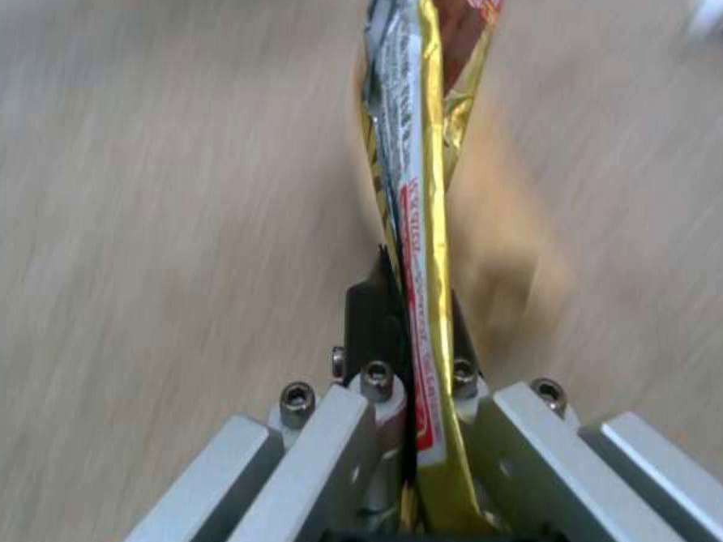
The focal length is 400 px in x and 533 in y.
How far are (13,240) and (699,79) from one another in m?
0.610

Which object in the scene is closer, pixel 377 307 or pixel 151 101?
pixel 377 307

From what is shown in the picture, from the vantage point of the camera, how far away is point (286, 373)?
22.3 cm

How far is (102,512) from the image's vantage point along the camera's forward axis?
18.7cm

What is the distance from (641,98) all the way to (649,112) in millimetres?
17

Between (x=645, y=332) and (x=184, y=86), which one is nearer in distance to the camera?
(x=645, y=332)

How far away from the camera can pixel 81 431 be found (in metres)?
0.203

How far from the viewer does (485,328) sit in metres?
0.247

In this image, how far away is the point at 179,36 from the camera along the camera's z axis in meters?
0.378

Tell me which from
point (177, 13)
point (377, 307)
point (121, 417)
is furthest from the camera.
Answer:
point (177, 13)

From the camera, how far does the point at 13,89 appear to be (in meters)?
0.325

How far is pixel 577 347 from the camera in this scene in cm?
24.9

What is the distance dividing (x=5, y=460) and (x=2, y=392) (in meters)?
0.031

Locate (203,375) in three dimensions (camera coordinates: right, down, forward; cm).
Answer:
(-9.0, 4.5, 22.1)

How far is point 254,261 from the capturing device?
260 mm

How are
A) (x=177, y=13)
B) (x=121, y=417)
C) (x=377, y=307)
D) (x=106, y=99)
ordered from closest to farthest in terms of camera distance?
1. (x=377, y=307)
2. (x=121, y=417)
3. (x=106, y=99)
4. (x=177, y=13)

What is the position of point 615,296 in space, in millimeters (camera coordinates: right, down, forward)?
(174, 13, 270)

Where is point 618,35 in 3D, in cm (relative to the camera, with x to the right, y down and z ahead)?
(28.5, -19.6, 43.9)

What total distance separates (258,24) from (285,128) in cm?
12.8

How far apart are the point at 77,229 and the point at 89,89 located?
12.4 centimetres

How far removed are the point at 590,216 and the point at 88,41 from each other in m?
0.453

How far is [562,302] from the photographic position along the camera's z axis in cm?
26.5
